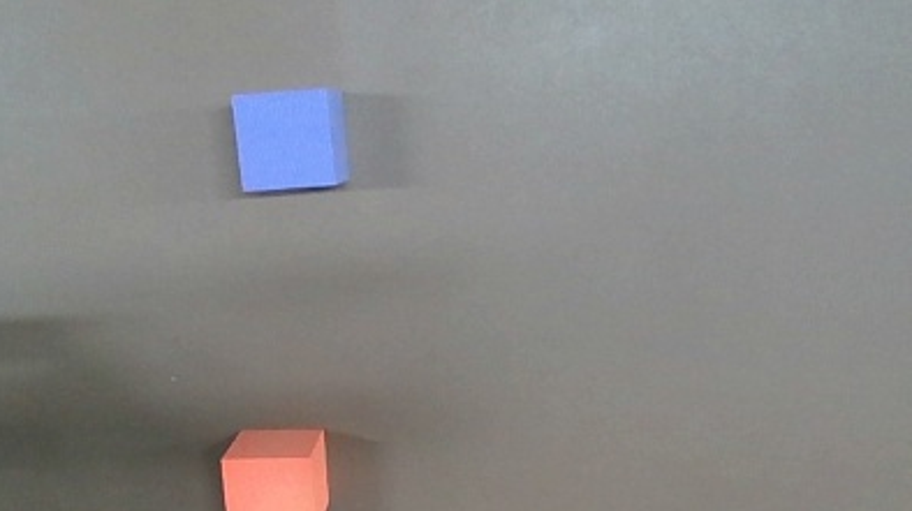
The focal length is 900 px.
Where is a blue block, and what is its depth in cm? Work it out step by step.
Position in the image: (290, 132)
Endpoints: (237, 144), (346, 136)
Span in pixels = √((346 - 237)² + (144 - 136)²) = 109 px
True span ≈ 6.9 cm
Depth = focal length · true span / span in pixels = 900 · 6.9 / 109 = 57.0 cm
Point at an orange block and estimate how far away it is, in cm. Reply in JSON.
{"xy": [274, 470], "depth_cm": 61.5}
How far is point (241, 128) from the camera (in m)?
0.566
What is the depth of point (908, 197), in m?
0.618
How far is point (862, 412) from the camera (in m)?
0.656
